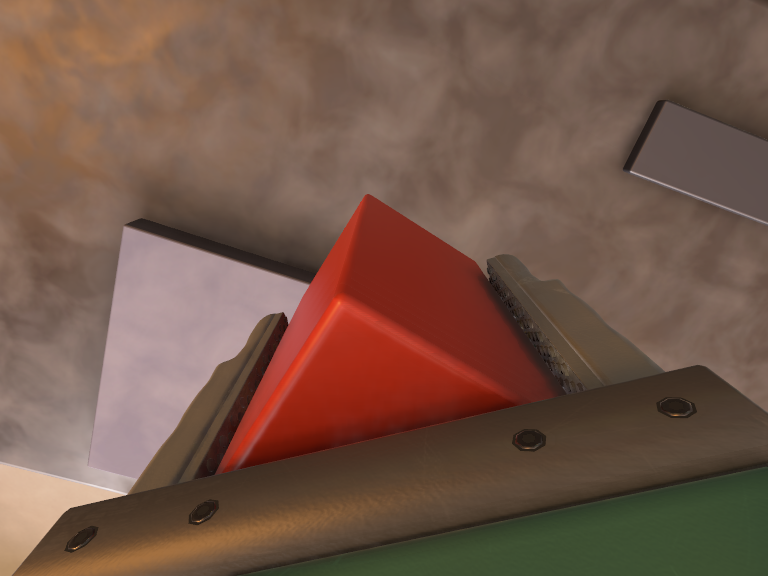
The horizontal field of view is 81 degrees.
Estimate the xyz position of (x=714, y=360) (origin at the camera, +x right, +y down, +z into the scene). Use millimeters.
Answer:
(276, 60, 377)

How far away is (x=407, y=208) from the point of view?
333 millimetres

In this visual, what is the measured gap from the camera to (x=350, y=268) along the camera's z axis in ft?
0.297

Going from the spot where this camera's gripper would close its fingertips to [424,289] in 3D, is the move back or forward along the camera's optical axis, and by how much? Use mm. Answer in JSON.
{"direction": "back", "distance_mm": 76}

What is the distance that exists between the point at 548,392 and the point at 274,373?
0.061 meters

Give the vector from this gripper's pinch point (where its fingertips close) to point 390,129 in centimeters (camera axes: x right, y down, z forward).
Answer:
(0.2, -12.0, 12.9)

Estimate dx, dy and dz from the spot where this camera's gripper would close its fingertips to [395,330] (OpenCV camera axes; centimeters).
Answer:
(-0.1, -0.2, -10.8)

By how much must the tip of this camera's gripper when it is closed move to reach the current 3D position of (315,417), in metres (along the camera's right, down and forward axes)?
(-0.015, 0.014, -0.102)

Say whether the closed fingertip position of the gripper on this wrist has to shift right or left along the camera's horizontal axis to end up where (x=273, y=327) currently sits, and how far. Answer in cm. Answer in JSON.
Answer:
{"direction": "left", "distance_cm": 4.4}

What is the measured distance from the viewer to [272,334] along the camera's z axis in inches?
6.52

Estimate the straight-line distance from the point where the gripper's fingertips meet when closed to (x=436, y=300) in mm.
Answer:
79

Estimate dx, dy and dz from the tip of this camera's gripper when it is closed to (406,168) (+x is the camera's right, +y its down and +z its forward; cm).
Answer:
(1.3, -9.5, 13.8)

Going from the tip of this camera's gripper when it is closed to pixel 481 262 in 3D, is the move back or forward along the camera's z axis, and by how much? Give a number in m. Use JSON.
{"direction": "forward", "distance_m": 0.162}

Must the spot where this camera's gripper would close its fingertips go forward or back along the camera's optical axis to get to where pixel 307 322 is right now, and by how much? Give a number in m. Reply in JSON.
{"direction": "back", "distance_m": 0.087}

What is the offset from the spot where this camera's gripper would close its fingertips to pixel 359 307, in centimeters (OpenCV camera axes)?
(-0.7, -0.6, -10.9)

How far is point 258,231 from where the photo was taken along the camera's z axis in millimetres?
338

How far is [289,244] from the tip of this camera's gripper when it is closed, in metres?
0.178

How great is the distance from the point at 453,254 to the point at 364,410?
11.4 centimetres

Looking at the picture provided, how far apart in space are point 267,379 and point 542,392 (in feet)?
0.220

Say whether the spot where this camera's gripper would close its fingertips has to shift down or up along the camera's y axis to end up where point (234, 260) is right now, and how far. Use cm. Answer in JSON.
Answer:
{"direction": "up", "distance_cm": 2.9}
